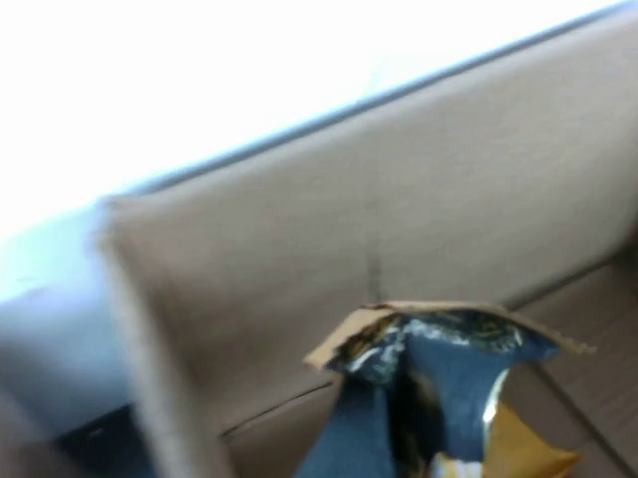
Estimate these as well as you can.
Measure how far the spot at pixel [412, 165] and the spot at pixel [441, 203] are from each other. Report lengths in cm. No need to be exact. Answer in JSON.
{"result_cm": 3}
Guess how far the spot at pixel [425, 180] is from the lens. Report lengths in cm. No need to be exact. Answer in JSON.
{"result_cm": 24}
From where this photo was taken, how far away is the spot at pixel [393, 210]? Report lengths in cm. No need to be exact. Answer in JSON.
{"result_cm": 24}
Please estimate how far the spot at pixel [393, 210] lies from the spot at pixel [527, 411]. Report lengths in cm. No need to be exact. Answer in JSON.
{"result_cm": 16}
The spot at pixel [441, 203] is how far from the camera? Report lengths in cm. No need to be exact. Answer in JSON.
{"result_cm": 25}
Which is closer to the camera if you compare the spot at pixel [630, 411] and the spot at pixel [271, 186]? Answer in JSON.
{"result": "spot at pixel [271, 186]"}
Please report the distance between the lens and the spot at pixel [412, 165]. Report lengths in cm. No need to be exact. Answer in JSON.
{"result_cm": 23}
